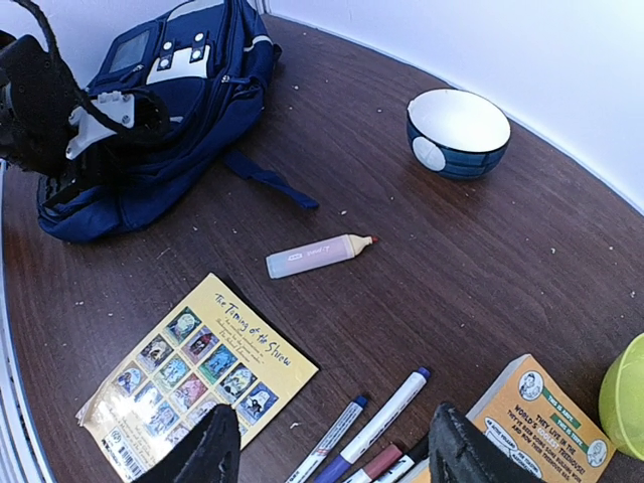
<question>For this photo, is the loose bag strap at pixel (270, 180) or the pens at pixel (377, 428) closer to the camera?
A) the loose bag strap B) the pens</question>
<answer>B</answer>
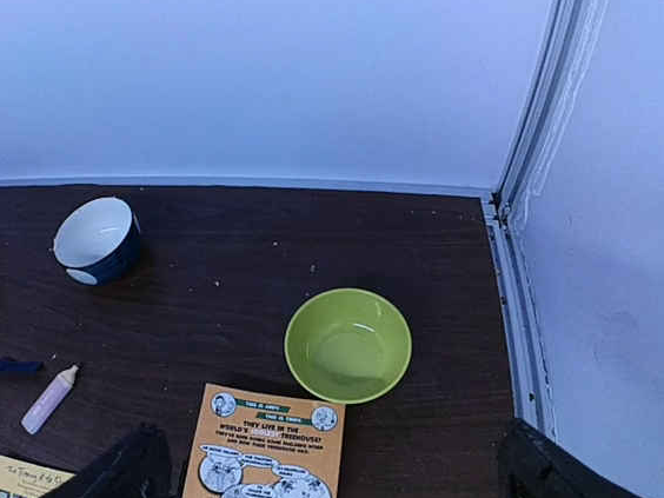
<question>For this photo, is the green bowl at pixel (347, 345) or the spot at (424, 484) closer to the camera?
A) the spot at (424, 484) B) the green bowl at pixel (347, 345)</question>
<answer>A</answer>
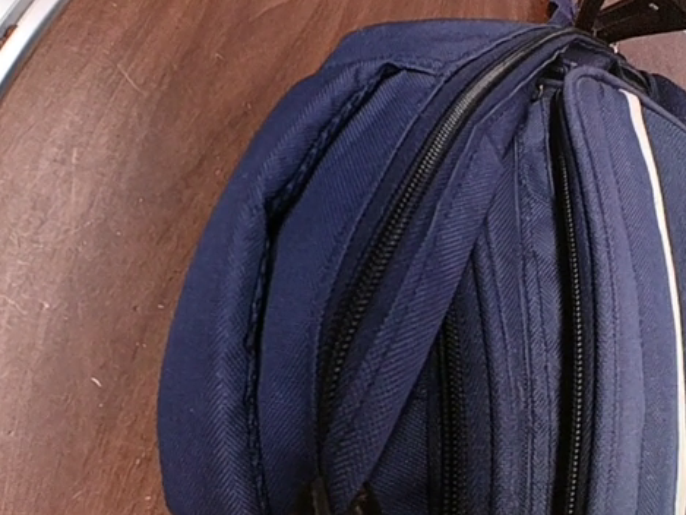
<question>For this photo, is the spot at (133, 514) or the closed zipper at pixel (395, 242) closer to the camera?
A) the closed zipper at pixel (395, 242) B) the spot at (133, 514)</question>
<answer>A</answer>
